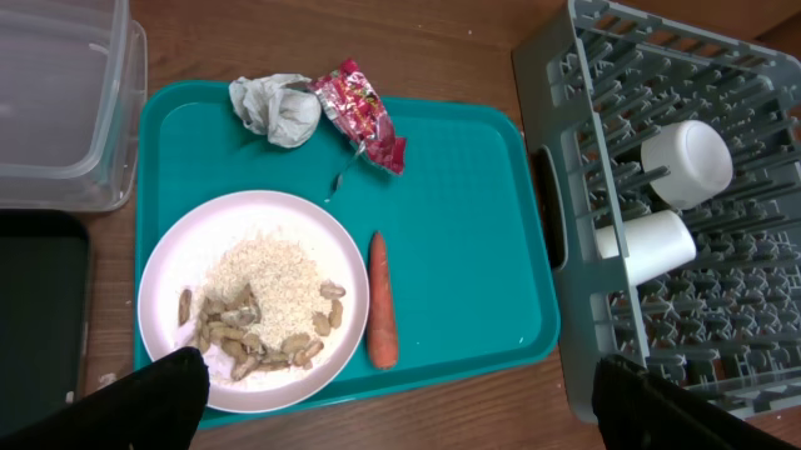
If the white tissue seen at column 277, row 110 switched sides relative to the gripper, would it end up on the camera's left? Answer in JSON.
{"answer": "no"}
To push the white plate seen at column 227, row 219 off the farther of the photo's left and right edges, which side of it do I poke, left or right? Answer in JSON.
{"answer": "left"}
